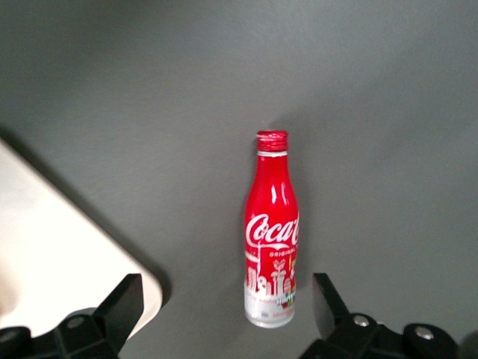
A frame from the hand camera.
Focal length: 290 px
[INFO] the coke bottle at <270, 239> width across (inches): 1.9
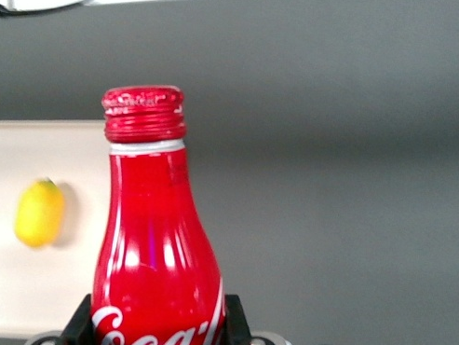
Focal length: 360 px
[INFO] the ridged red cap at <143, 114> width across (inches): 0.7
